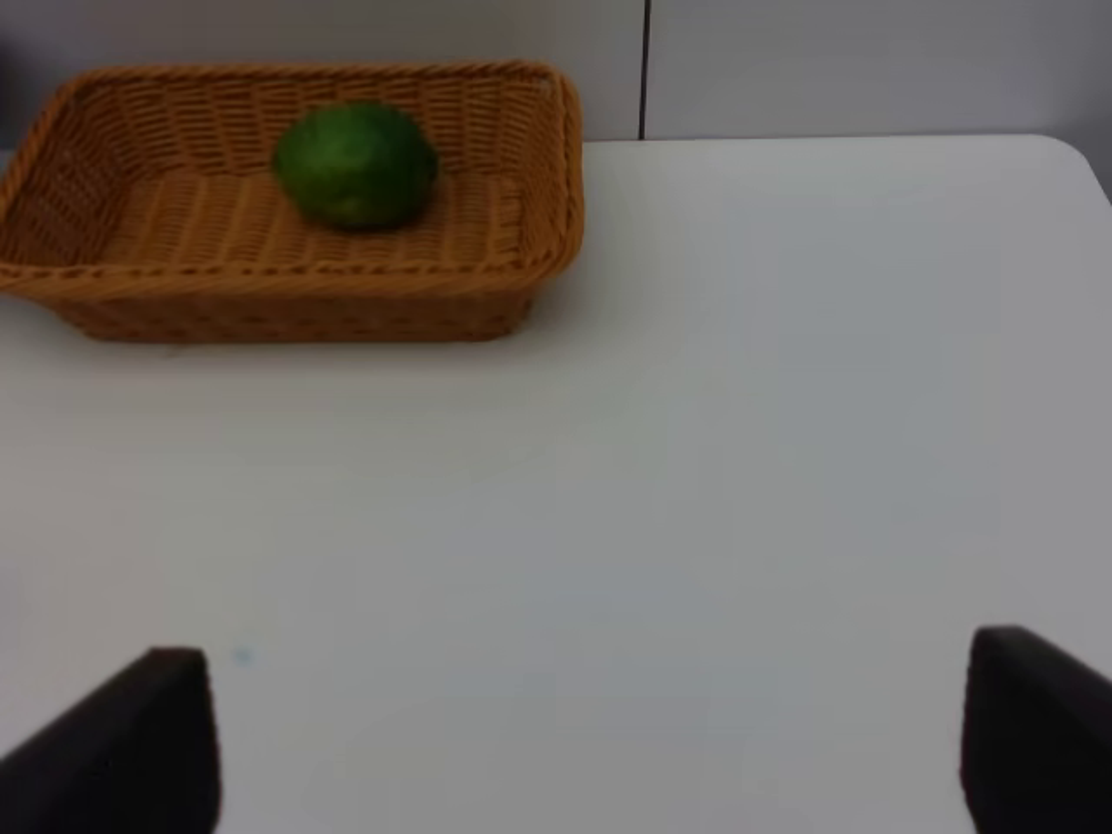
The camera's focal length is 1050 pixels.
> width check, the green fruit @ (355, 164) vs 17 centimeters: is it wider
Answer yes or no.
no
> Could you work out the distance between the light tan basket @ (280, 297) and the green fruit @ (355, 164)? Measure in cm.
11.0 centimeters
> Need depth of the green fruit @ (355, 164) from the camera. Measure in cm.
57.1 centimeters
